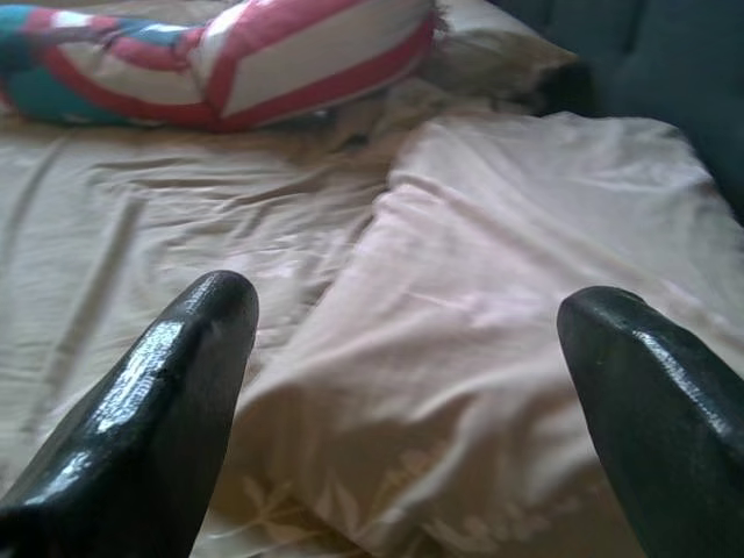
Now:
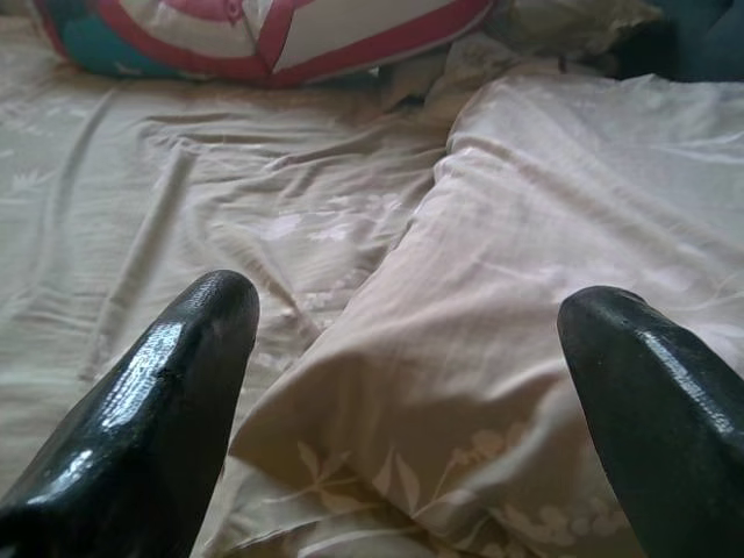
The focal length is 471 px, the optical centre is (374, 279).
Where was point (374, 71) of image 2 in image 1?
[321, 113]
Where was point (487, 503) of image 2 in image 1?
[419, 520]
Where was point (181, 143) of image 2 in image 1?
[131, 189]
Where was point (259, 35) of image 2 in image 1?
[207, 83]
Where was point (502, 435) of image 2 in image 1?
[427, 453]
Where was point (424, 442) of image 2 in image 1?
[359, 465]
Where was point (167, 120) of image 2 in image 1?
[117, 166]
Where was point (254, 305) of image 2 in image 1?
on the gripper
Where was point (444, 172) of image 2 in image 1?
[381, 209]
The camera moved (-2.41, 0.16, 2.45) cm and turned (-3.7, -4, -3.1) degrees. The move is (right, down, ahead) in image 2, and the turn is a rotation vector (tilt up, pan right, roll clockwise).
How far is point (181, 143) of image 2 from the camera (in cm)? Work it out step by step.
In image 1: (131, 189)
Lens distortion: small
Corrected for the turn = (131, 189) rotated by (3.7, 4, 3.1) degrees = (174, 149)
Parallax in x = 174 − 181 = -7 px, too small to triangulate
Depth by eye ≈ 70.1 cm
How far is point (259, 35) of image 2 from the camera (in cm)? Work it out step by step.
In image 1: (207, 83)
Lens distortion: small
Corrected for the turn = (207, 83) rotated by (3.7, 4, 3.1) degrees = (250, 43)
Parallax in x = 250 − 259 = -9 px, too small to triangulate
Depth by eye ≈ 78.9 cm
